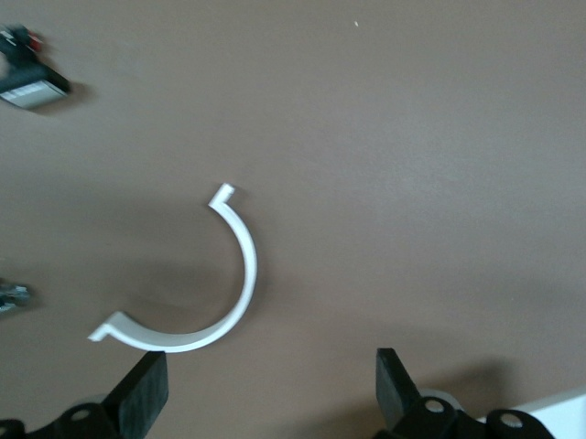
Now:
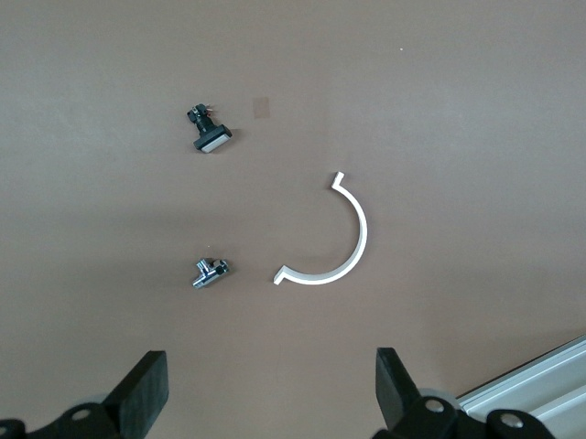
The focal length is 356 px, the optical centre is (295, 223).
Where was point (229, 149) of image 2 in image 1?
[63, 112]
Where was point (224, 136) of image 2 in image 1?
[51, 88]
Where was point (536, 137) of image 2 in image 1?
[519, 194]
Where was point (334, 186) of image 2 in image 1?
[215, 204]
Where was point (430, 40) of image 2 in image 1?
[399, 21]
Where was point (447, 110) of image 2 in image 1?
[405, 127]
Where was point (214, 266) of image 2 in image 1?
[3, 292]
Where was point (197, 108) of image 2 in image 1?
[12, 31]
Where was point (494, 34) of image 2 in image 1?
[489, 35]
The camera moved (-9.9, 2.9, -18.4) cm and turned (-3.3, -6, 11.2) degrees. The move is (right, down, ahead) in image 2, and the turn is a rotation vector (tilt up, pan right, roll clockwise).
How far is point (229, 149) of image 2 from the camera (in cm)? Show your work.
Same point in image 1: (63, 112)
Lens distortion: small
With the camera's turn undone = (63, 112) rotated by (3.3, 6, -11.2) degrees = (92, 139)
Disparity in x = 92 - 229 = -137 px
Pixels from centre = 92 - 295 = -203 px
Depth = (focal length × move right - pixels from centre × move ahead) / disparity = (356 × (-9.9) - (-203) × (-18.4)) / (-137) = (-3524.4 - 3735.2) / (-137) = -7259.6 / (-137) = 53.0 cm
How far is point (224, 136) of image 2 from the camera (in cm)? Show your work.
Same point in image 1: (51, 88)
Lens distortion: small
With the camera's turn undone = (51, 88) rotated by (3.3, 6, -11.2) degrees = (76, 119)
Disparity in x = 76 - 224 = -148 px
Pixels from centre = 76 - 295 = -219 px
Depth = (focal length × move right - pixels from centre × move ahead) / disparity = (356 × (-9.9) - (-219) × (-18.4)) / (-148) = (-3524.4 - 4029.6) / (-148) = -7554 / (-148) = 51.0 cm
